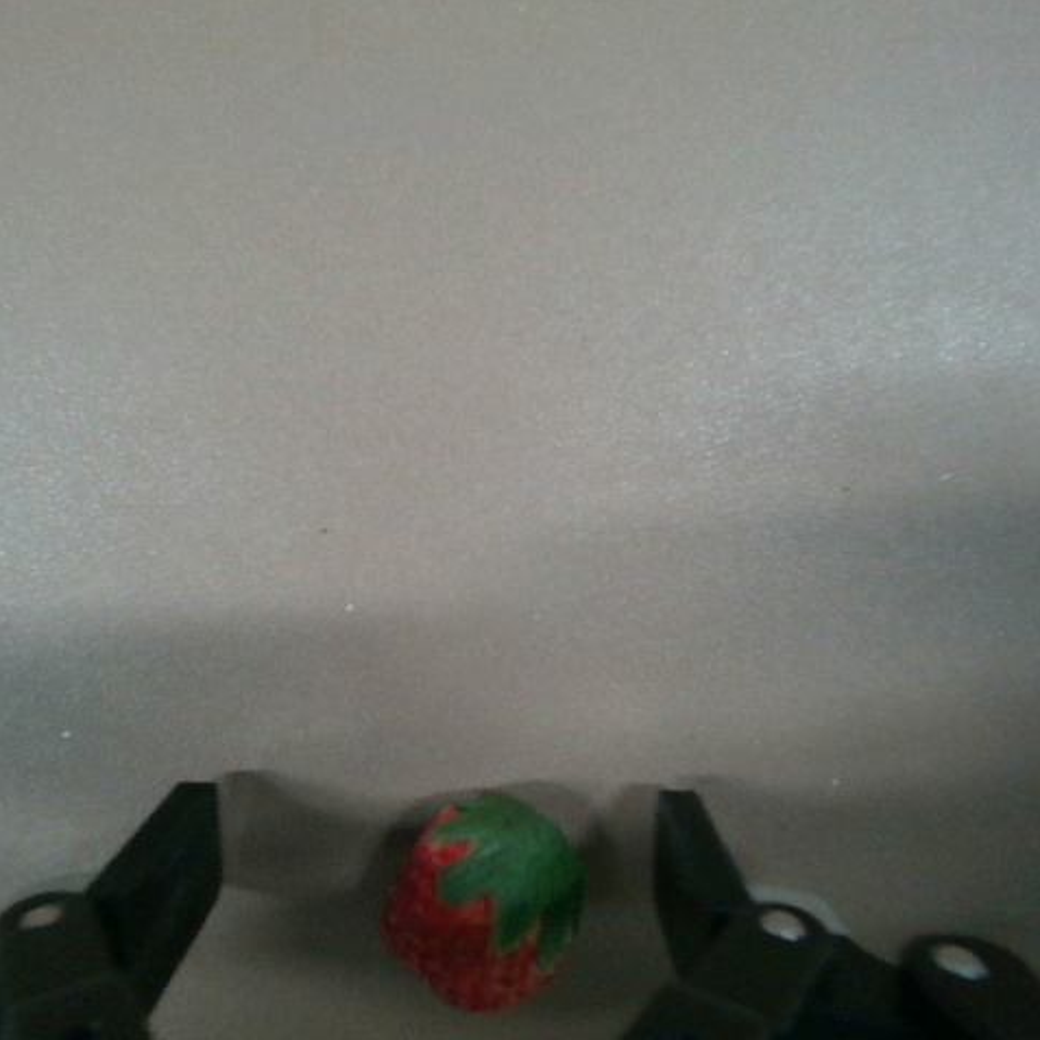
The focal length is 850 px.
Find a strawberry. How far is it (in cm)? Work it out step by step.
Location: (480, 914)
Endpoints: (439, 994), (535, 811)
Apparent span = sqrt((535 - 439)^2 + (994 - 811)^2) = 207 px
Real span ≈ 3.2 cm
Distance = focal length * real span / apparent span = 850 * 3.2 / 207 = 13.1 cm
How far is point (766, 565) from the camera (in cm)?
15.3
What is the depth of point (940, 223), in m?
0.15
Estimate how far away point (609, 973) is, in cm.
15.1
